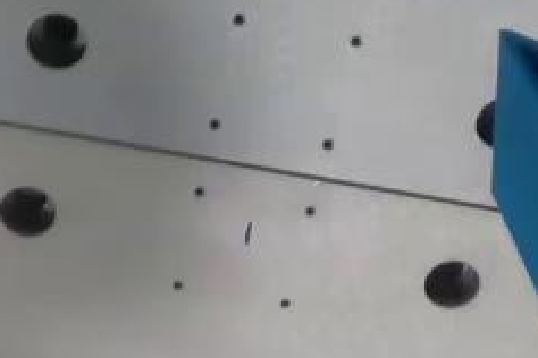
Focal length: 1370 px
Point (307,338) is 0.0 cm above the table.
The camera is 37.4 cm above the table.
